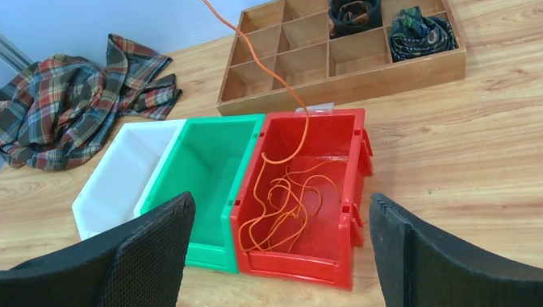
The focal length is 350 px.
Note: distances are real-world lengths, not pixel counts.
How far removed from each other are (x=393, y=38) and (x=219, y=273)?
0.37 metres

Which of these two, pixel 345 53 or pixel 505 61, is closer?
pixel 505 61

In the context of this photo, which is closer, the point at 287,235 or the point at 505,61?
the point at 287,235

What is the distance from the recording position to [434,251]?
0.08 meters

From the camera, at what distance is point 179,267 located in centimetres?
13.0

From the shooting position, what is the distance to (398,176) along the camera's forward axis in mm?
392

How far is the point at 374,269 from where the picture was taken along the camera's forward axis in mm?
340

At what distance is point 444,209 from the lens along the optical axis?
34.8 cm

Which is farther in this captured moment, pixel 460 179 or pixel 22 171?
pixel 22 171

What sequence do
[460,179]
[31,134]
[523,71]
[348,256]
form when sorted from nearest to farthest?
[348,256] < [460,179] < [523,71] < [31,134]

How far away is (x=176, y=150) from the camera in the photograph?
0.45m

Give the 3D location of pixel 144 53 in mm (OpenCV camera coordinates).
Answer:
(-280, -223, 795)

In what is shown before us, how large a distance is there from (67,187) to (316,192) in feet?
1.53

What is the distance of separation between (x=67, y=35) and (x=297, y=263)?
76.8 cm

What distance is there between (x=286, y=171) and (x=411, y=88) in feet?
0.67

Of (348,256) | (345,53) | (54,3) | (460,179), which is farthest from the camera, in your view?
(54,3)

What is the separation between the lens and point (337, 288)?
0.32 m

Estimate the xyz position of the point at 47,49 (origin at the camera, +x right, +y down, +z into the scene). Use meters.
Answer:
(-0.523, -0.244, 0.849)

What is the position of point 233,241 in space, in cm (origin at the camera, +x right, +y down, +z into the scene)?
(-3.8, 8.9, 35.5)

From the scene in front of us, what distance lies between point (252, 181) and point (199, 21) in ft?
1.59

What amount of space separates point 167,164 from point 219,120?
8.5cm

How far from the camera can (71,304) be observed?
0.228ft

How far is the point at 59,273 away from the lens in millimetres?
68
